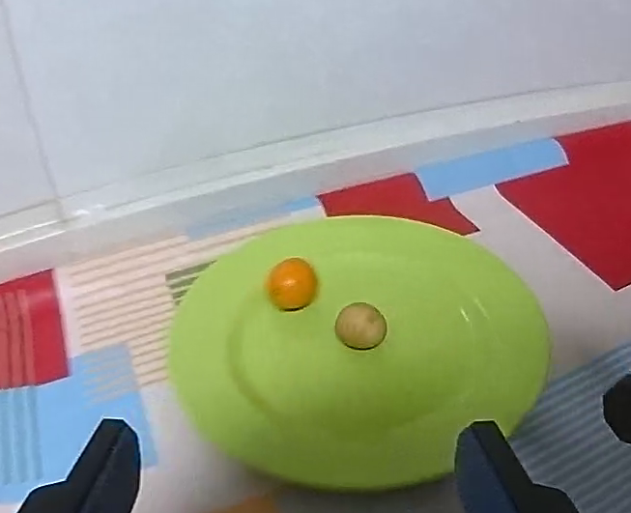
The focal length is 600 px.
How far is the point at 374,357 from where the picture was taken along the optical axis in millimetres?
334

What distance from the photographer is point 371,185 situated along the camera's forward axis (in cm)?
46.4

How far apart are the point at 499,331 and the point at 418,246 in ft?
0.297

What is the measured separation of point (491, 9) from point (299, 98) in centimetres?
17.9

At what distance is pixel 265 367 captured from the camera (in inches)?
12.99

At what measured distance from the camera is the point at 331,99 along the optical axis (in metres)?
0.438

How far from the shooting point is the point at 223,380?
0.314 metres

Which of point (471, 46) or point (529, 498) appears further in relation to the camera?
point (471, 46)

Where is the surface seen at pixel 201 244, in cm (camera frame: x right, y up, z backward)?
(-8.1, 0.8, -41.8)

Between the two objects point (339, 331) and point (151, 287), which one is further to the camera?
point (151, 287)

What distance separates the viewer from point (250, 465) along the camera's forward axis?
0.862ft

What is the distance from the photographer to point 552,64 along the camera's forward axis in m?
0.497

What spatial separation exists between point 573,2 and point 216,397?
44.9 cm

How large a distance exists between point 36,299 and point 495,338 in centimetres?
30.3

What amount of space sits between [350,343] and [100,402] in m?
0.149

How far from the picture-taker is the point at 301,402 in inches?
12.18

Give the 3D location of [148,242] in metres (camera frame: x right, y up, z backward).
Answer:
(-0.120, 0.010, -0.415)

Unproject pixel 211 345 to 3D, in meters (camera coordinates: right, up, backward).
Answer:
(-0.060, -0.051, -0.334)

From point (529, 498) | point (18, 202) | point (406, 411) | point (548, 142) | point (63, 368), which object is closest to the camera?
point (529, 498)

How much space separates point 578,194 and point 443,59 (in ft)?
0.527

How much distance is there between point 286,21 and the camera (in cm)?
38.9

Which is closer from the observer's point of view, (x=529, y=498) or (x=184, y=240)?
(x=529, y=498)

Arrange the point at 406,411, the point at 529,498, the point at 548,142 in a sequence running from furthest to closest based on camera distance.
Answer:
the point at 548,142
the point at 406,411
the point at 529,498
